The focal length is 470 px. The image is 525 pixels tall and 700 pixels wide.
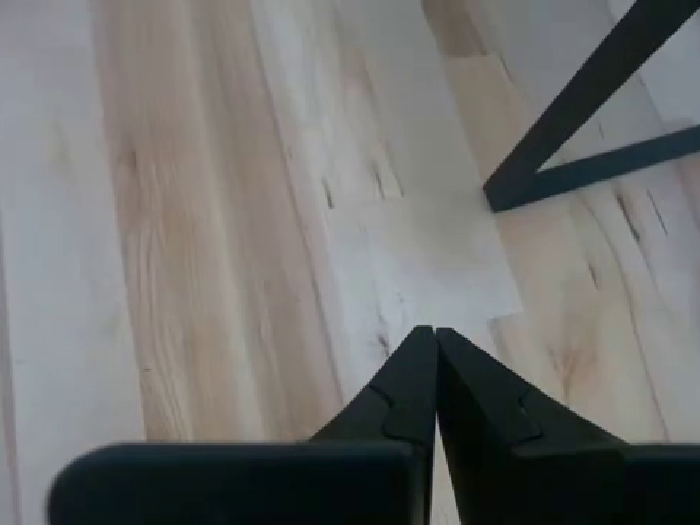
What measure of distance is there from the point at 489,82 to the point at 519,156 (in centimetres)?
8.7

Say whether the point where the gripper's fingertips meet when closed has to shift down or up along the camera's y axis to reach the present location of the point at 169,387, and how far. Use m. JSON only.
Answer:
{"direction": "down", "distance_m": 0.032}

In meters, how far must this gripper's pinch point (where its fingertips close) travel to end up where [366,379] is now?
0.109

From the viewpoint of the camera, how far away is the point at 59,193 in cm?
21.8

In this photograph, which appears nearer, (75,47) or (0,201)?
(0,201)

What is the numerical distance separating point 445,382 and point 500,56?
0.249 metres

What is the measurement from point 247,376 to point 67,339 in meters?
0.072

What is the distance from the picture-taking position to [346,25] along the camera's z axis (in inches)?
10.47

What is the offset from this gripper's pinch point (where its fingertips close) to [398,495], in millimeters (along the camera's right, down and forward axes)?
(-17, -1, -71)

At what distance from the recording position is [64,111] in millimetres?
229

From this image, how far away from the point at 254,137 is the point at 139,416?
13.4cm

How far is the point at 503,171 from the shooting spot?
220 mm

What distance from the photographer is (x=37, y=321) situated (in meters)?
0.201

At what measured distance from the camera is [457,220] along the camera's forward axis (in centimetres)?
24.0

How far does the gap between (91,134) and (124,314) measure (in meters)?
0.086

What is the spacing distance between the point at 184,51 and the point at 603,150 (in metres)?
0.235

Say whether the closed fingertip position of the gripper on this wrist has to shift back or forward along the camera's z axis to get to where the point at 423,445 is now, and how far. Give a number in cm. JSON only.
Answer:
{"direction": "back", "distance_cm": 5.1}

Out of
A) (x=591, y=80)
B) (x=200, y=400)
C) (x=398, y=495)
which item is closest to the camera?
(x=398, y=495)

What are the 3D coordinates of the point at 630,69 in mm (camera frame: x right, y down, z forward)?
(87, -60, 140)

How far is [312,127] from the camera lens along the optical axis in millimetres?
244

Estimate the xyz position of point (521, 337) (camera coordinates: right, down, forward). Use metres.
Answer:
(0.084, 0.037, 0.226)

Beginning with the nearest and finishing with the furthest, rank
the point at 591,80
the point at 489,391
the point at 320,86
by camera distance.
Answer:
the point at 489,391 < the point at 591,80 < the point at 320,86

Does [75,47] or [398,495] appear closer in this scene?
[398,495]

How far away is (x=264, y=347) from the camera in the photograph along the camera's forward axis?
209mm

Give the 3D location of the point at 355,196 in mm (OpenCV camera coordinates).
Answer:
(3, -33, 236)

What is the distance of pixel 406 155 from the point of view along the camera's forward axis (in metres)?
0.247

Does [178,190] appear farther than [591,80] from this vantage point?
Yes
